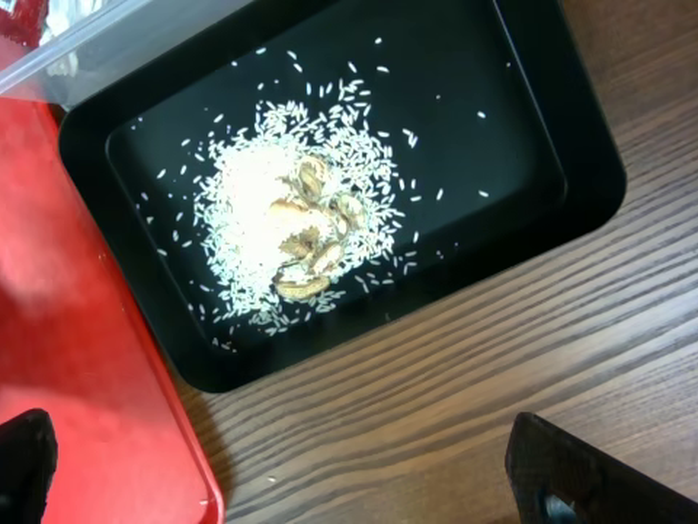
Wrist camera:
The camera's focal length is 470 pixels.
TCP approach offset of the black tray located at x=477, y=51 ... 22.4 centimeters
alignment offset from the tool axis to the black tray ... Right 11.2 centimeters, up 6.9 centimeters
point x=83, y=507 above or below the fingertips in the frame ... Below
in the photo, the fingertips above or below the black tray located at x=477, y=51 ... Below
